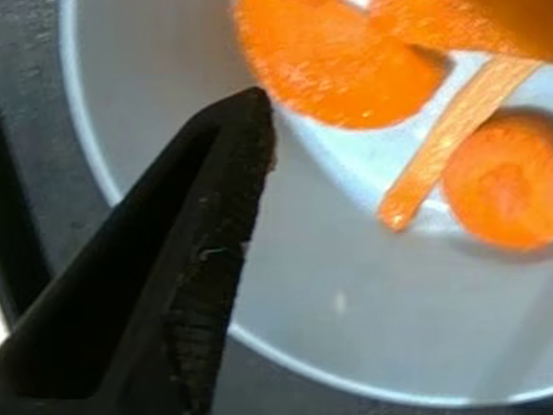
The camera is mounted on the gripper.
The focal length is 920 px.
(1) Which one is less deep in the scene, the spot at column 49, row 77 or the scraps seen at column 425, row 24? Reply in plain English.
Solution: Closer: the scraps seen at column 425, row 24
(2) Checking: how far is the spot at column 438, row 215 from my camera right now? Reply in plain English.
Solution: About 200mm from the camera.
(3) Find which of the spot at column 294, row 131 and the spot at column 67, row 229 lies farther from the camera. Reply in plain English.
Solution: The spot at column 67, row 229 lies farther out.
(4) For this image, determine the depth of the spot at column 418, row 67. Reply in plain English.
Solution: About 182mm from the camera.
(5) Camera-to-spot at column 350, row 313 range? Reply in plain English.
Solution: 191mm from the camera.
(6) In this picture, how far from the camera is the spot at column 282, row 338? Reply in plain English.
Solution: I'd estimate 186mm.
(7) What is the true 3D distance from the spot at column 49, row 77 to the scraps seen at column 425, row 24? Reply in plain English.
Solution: About 99mm, straight-line.
